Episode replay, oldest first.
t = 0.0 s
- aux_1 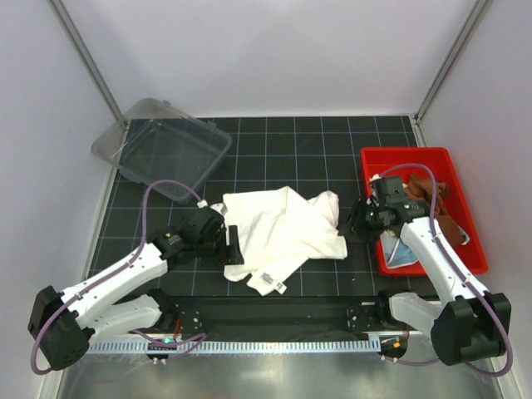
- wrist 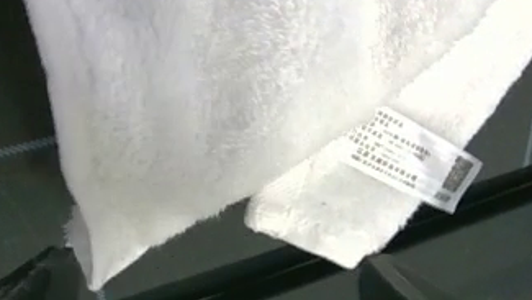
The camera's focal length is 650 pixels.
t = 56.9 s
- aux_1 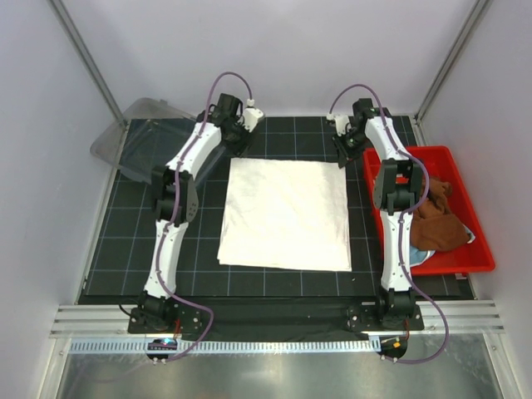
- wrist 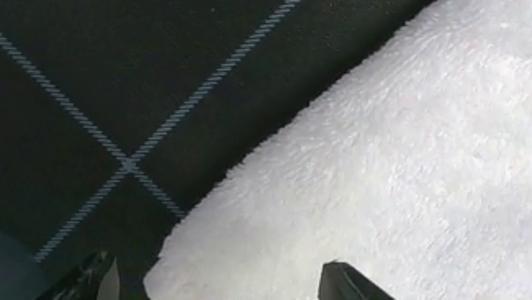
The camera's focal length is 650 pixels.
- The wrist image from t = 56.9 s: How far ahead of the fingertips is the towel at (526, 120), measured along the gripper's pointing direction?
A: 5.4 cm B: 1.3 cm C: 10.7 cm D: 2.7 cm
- A
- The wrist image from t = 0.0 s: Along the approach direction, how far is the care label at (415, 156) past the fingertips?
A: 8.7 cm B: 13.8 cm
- A
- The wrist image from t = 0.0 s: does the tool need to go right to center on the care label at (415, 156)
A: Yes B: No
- A
